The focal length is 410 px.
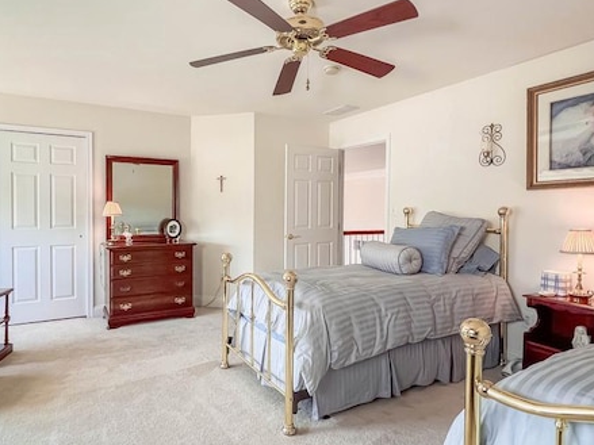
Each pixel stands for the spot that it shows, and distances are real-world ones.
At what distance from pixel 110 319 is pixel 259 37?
3.11 meters

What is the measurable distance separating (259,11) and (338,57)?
0.78 meters

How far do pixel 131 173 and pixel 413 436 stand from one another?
13.5 feet

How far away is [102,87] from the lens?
4.10 meters

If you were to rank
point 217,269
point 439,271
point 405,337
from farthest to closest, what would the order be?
point 217,269 → point 439,271 → point 405,337

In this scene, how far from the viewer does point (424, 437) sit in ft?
7.46

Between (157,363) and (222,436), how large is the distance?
1.29 m

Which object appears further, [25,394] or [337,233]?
[337,233]

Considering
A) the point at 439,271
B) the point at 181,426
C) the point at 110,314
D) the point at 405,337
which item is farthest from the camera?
the point at 110,314

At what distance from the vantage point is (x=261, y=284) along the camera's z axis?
2.68 metres

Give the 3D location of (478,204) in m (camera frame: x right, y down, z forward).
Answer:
(1.67, -0.15, 3.94)

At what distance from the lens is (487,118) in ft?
12.7

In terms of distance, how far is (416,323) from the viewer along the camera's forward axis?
2801mm

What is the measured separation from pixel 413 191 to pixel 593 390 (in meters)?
3.49

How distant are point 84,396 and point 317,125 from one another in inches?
170

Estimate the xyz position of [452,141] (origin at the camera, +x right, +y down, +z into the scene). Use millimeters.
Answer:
(1509, -785, 4165)

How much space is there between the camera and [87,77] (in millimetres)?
3812

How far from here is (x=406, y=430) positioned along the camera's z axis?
2339mm

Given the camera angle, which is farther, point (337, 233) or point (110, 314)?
point (337, 233)

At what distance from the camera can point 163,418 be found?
237cm

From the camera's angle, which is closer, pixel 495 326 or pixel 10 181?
pixel 495 326

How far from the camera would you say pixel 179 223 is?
5069 mm

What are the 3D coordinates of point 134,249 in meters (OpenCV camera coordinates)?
(-1.78, 0.30, 4.38)
